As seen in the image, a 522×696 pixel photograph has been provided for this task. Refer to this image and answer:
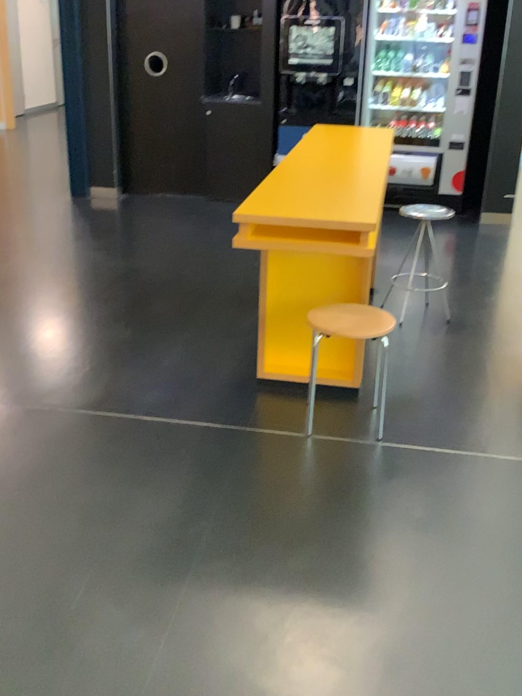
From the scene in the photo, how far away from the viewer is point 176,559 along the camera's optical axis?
8.03 feet

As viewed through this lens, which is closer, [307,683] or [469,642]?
[307,683]

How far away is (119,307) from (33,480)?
172cm

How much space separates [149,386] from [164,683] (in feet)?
5.57

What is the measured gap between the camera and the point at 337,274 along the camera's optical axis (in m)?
3.37

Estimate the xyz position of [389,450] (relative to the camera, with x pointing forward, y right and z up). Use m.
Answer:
(3.09, 0.50, -0.40)

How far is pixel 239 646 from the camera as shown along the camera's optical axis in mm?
2125

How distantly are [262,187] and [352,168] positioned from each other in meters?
0.48

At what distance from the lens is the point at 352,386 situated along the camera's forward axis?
11.7 feet

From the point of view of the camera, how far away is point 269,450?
3.07m

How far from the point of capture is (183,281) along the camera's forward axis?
483 cm

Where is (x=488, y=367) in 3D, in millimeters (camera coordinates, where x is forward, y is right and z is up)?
(3812, 1083, -95)

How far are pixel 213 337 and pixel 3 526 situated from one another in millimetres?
1720

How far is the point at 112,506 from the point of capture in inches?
106

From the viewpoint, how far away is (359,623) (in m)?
2.21

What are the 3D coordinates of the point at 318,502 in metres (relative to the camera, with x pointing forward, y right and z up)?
(2.75, 0.20, -0.53)

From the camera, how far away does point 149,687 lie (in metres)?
1.99

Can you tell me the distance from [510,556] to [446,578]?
0.25 metres

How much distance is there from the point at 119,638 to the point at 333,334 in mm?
1563
